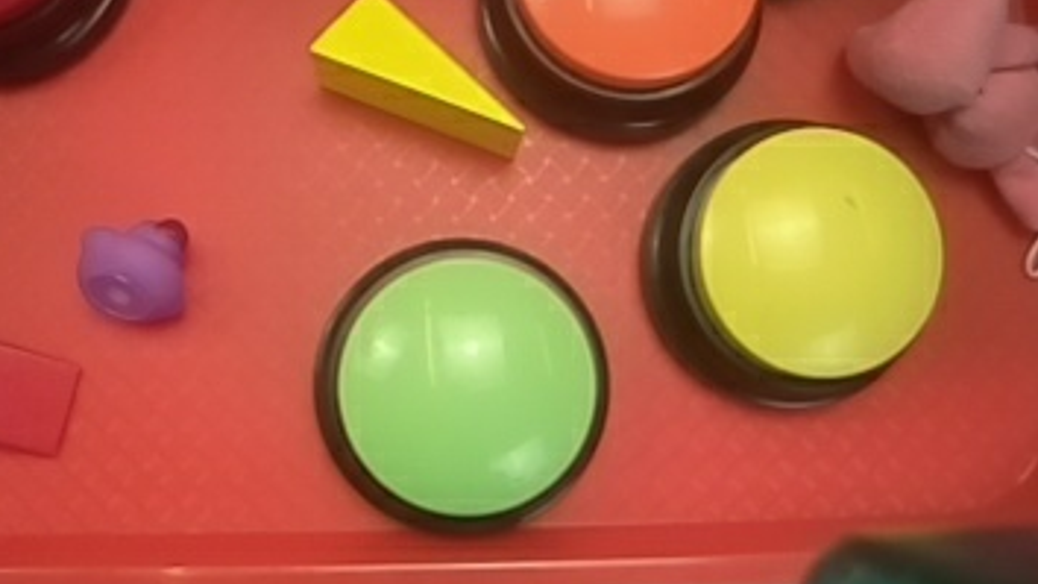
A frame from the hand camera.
> With x growing to the right, is centre_x minus the purple toy's x greater than zero?
yes
> Of left or right, which half of the picture contains the purple toy?
left
